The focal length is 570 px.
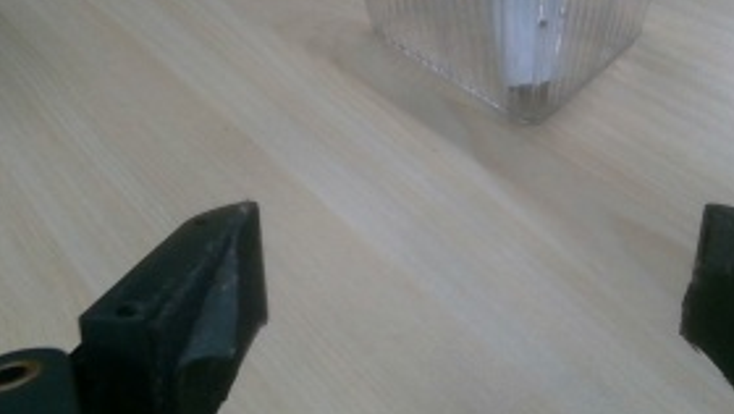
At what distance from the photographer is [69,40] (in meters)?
0.299

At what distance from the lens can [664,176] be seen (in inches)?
7.80

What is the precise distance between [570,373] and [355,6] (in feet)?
0.645

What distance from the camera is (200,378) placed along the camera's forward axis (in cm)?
7.7

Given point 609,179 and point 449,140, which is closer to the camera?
point 609,179

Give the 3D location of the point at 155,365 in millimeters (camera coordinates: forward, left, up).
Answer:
(68, 24, -18)

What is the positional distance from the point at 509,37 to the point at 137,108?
166mm

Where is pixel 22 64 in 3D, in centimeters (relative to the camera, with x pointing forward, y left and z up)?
(29.4, 16.8, 7.0)

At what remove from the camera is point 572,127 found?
0.217 metres

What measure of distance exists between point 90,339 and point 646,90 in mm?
220

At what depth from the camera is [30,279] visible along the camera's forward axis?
22.1 centimetres

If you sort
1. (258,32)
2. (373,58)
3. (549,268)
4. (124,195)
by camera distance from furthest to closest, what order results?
1. (258,32)
2. (373,58)
3. (124,195)
4. (549,268)

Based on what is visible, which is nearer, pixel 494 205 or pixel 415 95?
pixel 494 205

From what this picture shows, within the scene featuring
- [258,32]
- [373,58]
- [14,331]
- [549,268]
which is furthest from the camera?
[258,32]

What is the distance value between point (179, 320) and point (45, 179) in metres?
0.208

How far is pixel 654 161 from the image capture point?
20.3 centimetres

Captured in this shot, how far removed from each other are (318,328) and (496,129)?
0.103 m

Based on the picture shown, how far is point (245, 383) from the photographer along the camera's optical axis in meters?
0.184

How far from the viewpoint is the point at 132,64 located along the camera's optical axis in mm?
280

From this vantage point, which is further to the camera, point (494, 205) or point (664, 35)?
point (664, 35)

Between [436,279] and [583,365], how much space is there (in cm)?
5.4

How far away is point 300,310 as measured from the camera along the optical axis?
0.638 feet

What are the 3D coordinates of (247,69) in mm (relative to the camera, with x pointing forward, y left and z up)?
(265, 54, 63)
